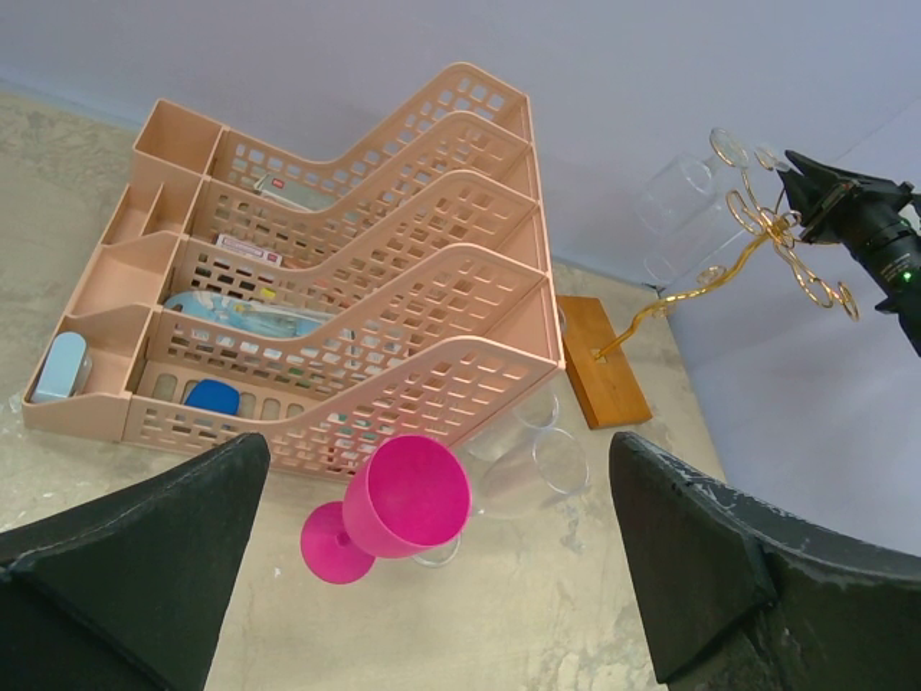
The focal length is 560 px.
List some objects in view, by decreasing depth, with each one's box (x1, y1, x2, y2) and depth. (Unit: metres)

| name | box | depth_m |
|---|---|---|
| clear drinking glass | [645, 199, 744, 288] | 1.026 |
| clear drinking glass | [633, 128, 748, 236] | 0.875 |
| small white box | [214, 233, 282, 268] | 0.591 |
| beige plastic organizer | [23, 65, 563, 479] | 0.507 |
| clear drinking glass | [465, 386, 560, 462] | 0.501 |
| blue plastic object | [184, 379, 240, 416] | 0.494 |
| clear drinking glass | [473, 428, 589, 518] | 0.450 |
| pink plastic goblet | [301, 435, 472, 584] | 0.448 |
| blue plastic object | [30, 333, 92, 403] | 0.427 |

